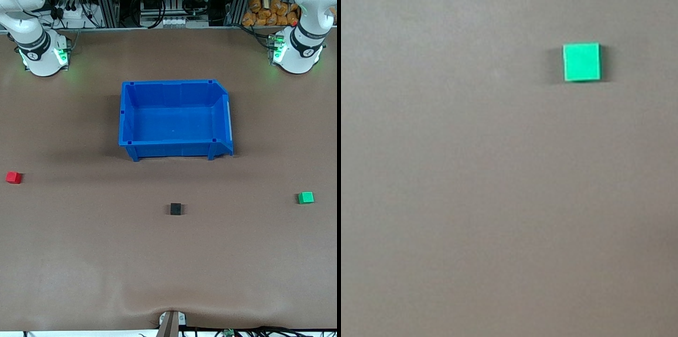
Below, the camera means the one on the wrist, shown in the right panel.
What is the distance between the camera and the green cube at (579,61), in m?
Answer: 0.549m
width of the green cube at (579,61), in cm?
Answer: 3.7cm
